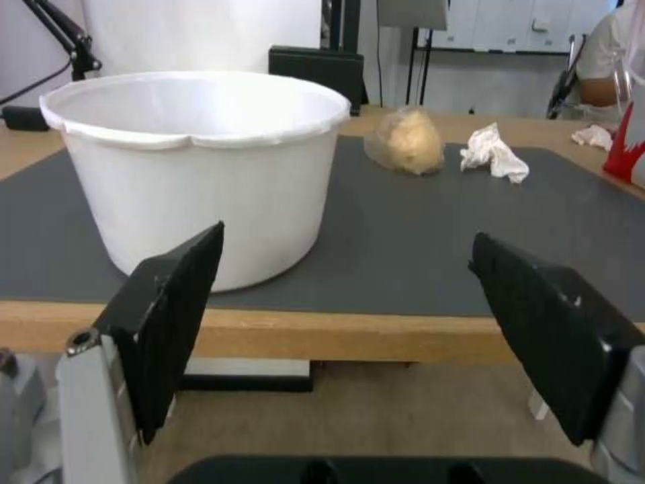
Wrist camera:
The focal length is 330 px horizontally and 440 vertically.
1. please estimate depth for the spot at 576,70
No need to be exact.
Measured from the camera, the spot at 576,70 is 189 centimeters away.
2. For this image, determine the depth of the bowl @ 195,168. No need to be exact.
The bowl @ 195,168 sits 19 centimeters from the camera.
3. Say how far the bowl @ 195,168 is from the spot at 430,132. No need to be exact.
The spot at 430,132 lies at a distance from the bowl @ 195,168 of about 35 centimeters.
4. Let me check the distance from the spot at 301,159 to the spot at 204,177. No need to be exact.
The segment joining the spot at 301,159 and the spot at 204,177 has a length of 6 centimeters.
5. Which is nearer to us in this shot, the spot at 204,177 or the spot at 430,132?
Of the spot at 204,177 and the spot at 430,132, the shallower in depth is the spot at 204,177.
6. Could you check which is nearer to the camera, the spot at 45,445 or the spot at 487,312?
Weighing the spot at 45,445 against the spot at 487,312 for camera distance, the nearer is the spot at 45,445.
7. Need to know the nearer one: the spot at 266,103 or the spot at 301,159.
Out of the spot at 266,103 and the spot at 301,159, closest to the camera is the spot at 301,159.
